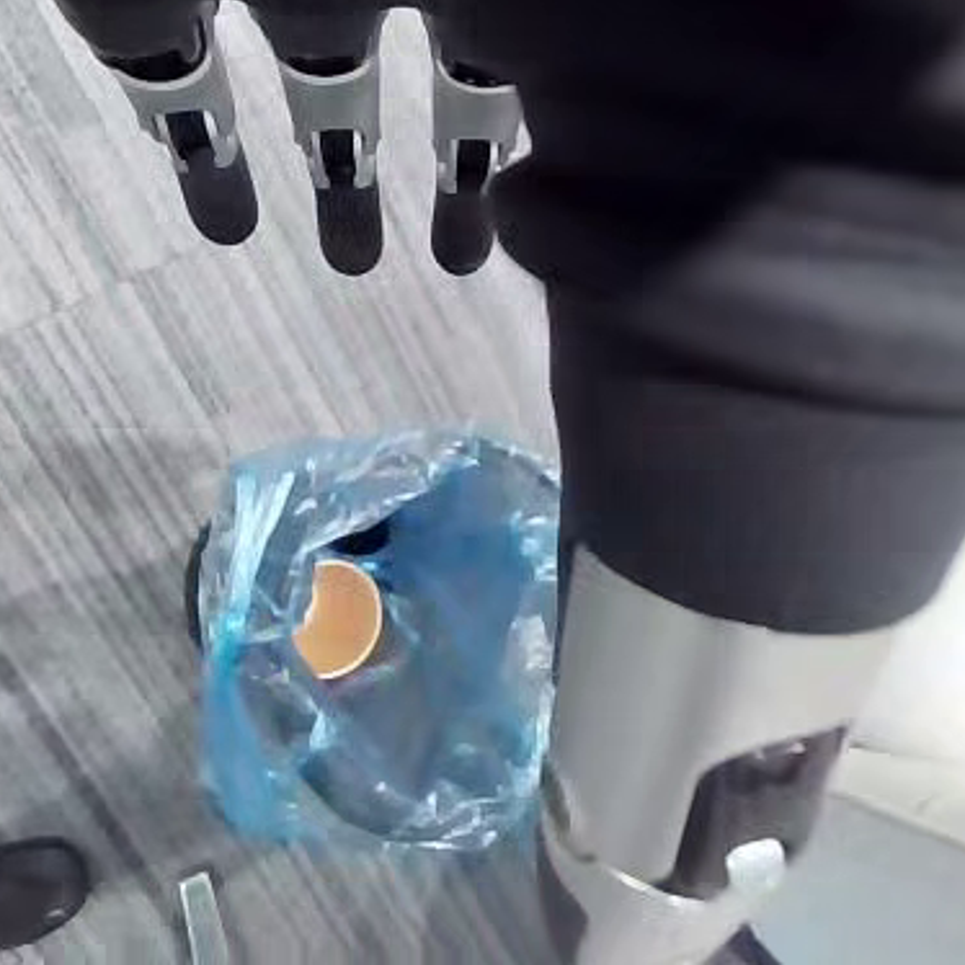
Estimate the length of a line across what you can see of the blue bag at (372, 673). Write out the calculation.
True size ≈ 19.9 cm
Opposite edges: (368, 848), (379, 441)
Apparent size = √((379 − 368)² + (848 − 441)²) = 407 px
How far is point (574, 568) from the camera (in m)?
0.076
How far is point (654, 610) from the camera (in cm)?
6.8
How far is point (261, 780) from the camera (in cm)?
35.5
